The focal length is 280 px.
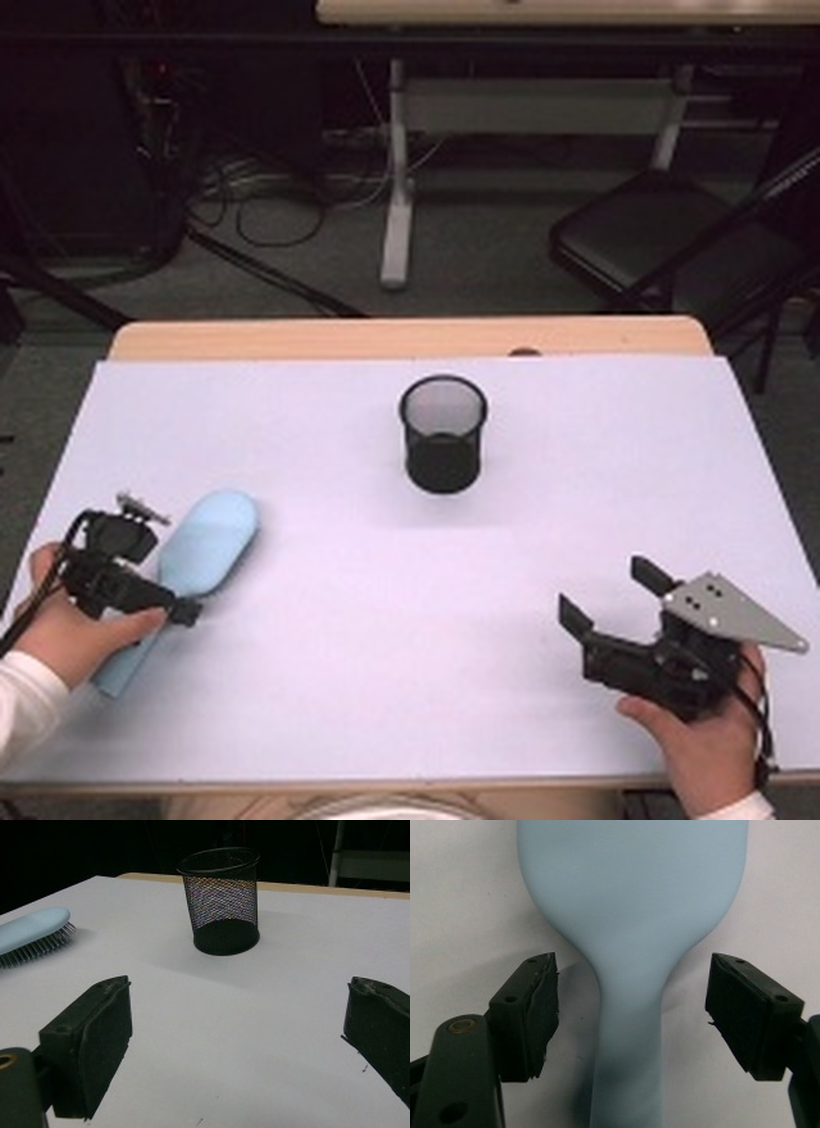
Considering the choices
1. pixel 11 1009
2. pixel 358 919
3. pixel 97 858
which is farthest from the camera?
pixel 97 858

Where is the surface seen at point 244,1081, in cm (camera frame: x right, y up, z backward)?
(2.7, -7.5, -19.3)

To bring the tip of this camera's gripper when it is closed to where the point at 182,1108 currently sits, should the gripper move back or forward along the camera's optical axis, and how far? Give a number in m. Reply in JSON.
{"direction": "forward", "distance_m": 0.072}

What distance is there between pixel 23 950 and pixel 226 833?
1619 millimetres

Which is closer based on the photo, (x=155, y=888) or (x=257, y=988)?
(x=257, y=988)

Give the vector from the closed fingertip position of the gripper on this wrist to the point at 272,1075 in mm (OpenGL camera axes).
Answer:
(35, -65, -82)

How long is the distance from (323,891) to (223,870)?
11.90 inches

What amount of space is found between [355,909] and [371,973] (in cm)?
14.7

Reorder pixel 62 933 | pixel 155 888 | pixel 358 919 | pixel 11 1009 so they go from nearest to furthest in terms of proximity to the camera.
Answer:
pixel 11 1009, pixel 358 919, pixel 62 933, pixel 155 888

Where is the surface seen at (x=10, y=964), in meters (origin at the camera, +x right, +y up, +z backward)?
(-0.252, 0.012, -0.368)

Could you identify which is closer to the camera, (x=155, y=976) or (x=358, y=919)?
(x=155, y=976)

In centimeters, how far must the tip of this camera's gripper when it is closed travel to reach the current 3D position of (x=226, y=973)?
18.5

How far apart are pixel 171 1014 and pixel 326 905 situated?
0.284 meters

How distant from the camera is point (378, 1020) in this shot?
82 millimetres

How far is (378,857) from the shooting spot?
139.0 centimetres

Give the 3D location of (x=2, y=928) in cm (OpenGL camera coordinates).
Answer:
(-26.6, 6.0, -37.0)

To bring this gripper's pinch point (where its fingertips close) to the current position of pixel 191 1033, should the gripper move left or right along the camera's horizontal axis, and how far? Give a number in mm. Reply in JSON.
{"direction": "left", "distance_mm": 23}

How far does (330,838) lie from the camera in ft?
5.289

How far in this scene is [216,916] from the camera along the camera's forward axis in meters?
0.296

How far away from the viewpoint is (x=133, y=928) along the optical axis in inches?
16.24

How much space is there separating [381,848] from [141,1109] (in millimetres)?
1903

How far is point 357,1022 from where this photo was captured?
92 millimetres

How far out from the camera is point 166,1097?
19.1 cm

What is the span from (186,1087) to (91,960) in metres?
0.225

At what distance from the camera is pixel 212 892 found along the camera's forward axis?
0.280m

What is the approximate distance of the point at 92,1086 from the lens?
6.8 cm

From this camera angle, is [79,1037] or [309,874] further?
[309,874]
